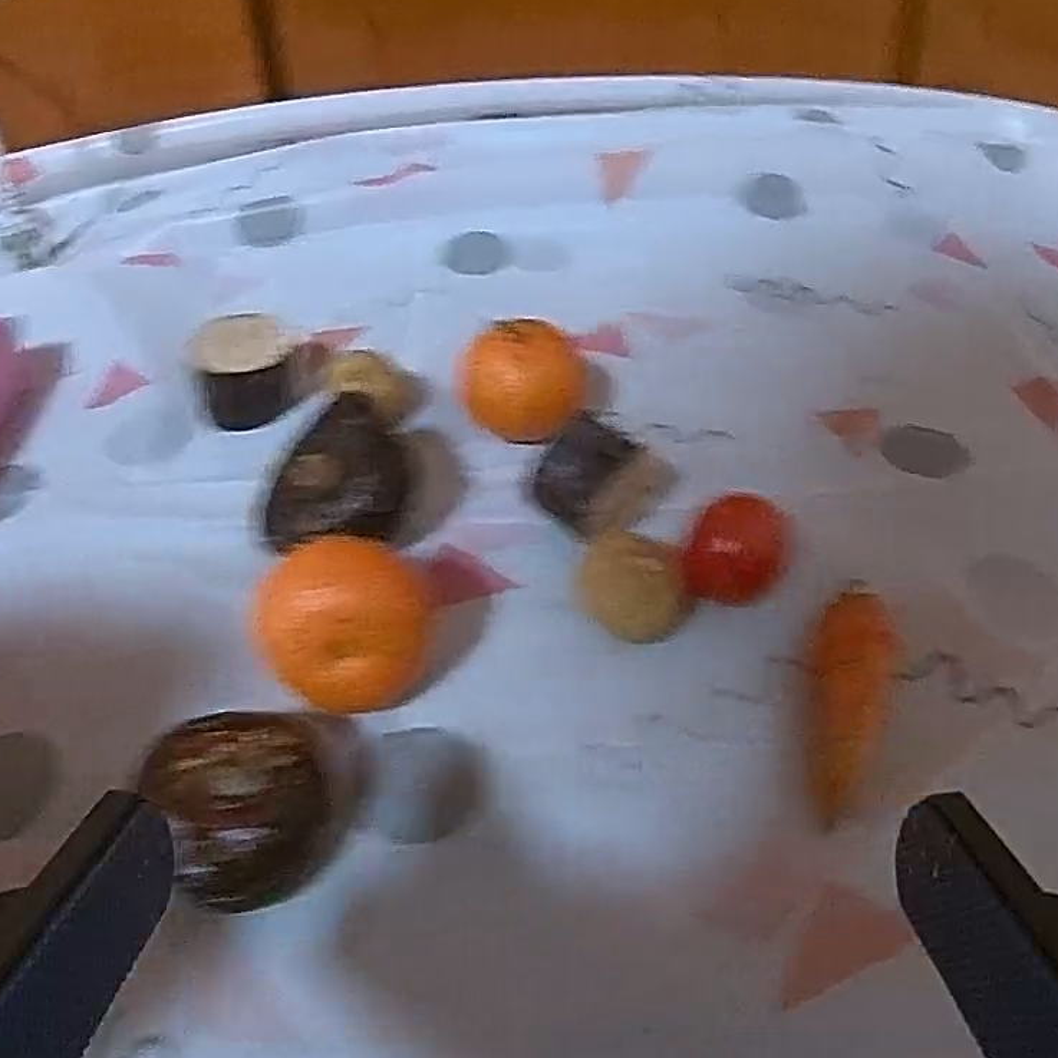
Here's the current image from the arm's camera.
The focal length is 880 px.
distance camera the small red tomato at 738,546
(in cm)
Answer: 21.2 cm or so.
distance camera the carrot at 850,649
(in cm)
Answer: 19.4 cm or so.
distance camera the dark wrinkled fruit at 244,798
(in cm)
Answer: 16.1 cm or so.
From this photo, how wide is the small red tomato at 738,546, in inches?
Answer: Close to 1.0 in.
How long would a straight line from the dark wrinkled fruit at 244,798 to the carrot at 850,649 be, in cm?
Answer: They're about 13.6 cm apart.
